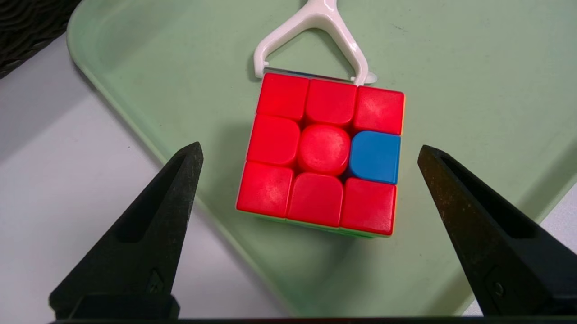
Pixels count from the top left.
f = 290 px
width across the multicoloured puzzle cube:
5 centimetres
